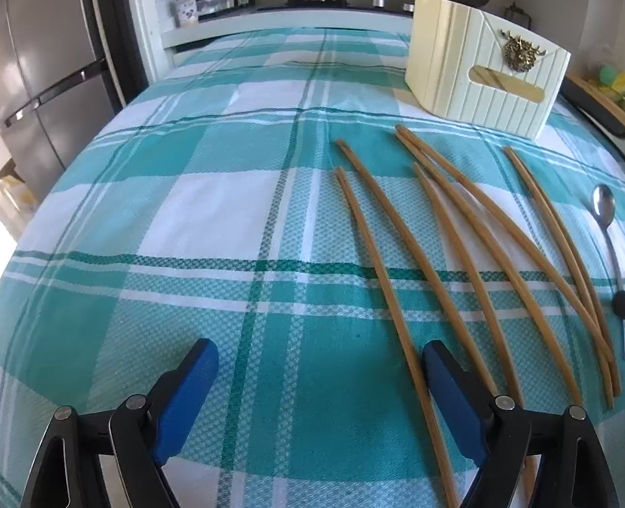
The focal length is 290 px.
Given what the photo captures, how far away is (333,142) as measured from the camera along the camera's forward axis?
0.207 metres

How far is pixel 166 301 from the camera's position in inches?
5.09

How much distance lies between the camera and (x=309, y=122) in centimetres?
22.7

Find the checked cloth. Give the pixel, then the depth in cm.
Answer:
[181, 219], 16.3 cm

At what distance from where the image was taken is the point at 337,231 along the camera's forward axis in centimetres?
15.4

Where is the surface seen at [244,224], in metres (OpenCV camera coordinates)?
(-0.039, -0.017, 0.158)

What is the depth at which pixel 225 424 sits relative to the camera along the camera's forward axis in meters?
0.095

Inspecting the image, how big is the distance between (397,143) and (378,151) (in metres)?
0.022

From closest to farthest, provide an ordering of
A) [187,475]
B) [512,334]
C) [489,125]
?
[187,475] < [512,334] < [489,125]

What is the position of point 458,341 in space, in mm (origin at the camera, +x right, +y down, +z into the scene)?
(67, 39, 114)

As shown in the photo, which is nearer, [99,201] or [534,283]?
[534,283]

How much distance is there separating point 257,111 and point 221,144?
6.2cm

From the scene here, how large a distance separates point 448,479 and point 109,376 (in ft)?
0.518

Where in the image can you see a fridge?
[43,76]

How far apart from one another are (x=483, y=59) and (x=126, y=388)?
0.351 meters

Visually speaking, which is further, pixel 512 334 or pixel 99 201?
pixel 99 201

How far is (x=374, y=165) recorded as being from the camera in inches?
7.46

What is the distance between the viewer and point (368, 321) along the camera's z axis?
122 mm

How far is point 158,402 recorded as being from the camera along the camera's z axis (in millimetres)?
68
